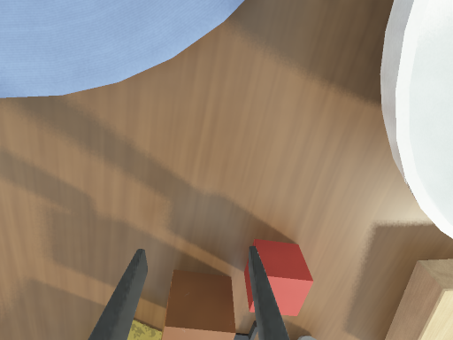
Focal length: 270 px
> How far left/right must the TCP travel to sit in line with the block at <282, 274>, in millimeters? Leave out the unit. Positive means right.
37
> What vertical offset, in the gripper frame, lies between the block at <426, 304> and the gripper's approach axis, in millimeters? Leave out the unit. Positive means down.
37
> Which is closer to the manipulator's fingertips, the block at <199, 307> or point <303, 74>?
block at <199, 307>
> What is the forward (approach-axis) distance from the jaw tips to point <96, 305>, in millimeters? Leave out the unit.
15
